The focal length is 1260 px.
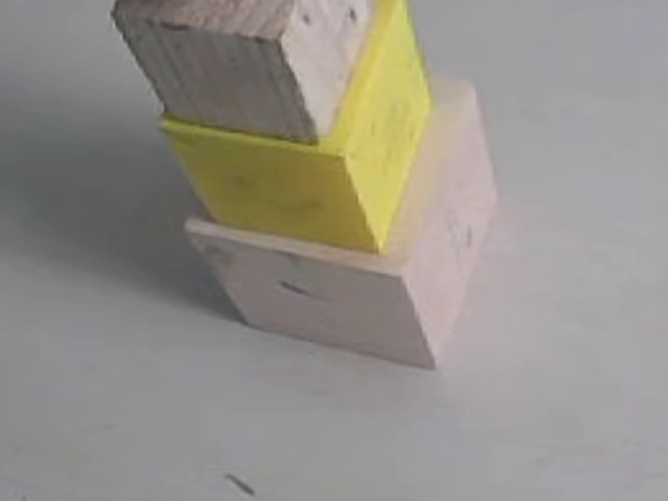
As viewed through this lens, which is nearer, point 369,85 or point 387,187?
point 369,85

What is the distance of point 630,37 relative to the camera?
0.52 metres

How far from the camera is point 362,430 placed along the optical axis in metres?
0.47

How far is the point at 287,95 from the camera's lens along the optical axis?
1.115 feet

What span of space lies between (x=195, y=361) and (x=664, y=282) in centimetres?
18.4

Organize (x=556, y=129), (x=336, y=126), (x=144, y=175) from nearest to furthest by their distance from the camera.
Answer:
(x=336, y=126) → (x=556, y=129) → (x=144, y=175)

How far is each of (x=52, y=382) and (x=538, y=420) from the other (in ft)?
0.64

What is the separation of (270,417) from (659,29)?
22.7cm

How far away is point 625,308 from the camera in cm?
46.5

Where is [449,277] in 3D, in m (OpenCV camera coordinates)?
(0.042, 0.010, 0.455)

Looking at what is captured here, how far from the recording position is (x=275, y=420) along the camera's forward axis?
478 millimetres

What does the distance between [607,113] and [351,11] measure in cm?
18.2

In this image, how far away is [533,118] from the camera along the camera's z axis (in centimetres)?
51.5

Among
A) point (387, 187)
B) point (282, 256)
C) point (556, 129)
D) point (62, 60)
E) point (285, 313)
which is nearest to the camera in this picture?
point (387, 187)

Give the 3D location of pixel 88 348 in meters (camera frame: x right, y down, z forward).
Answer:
(-0.099, 0.040, 0.514)

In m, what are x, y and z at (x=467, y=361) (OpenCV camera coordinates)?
(0.050, 0.042, 0.470)

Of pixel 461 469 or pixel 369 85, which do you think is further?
pixel 461 469

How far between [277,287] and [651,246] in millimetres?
143

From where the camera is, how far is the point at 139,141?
0.56 m

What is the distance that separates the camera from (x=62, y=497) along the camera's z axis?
48.4 cm

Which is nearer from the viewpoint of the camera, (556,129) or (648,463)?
(648,463)

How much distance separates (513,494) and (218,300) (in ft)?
0.48

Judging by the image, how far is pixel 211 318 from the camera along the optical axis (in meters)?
0.51
